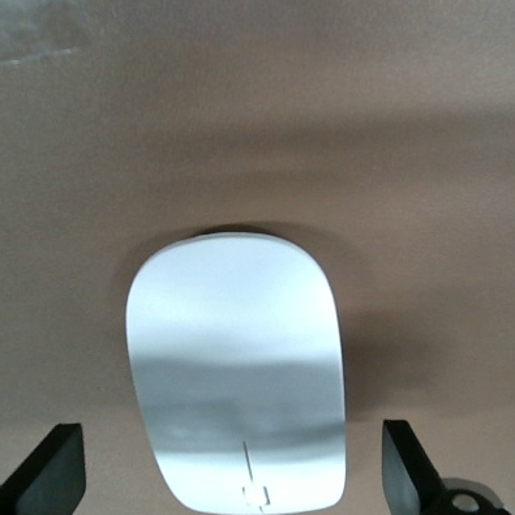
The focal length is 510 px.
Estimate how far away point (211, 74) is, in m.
0.120
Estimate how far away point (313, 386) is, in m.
0.147
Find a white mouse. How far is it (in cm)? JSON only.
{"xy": [235, 344], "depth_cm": 14.2}
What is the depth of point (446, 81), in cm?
12.0
